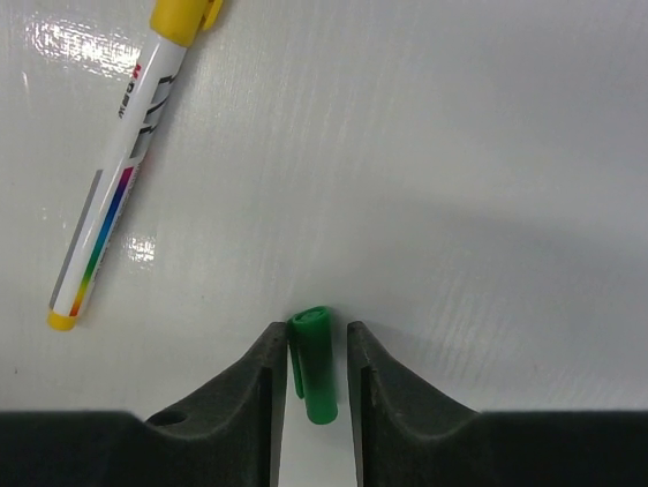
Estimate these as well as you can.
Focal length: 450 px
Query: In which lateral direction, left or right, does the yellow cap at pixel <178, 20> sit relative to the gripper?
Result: My answer: left.
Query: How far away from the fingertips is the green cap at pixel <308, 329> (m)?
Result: Looks like 0.008 m.
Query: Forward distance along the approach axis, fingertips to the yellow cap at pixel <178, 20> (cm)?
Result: About 4.0 cm, forward only.
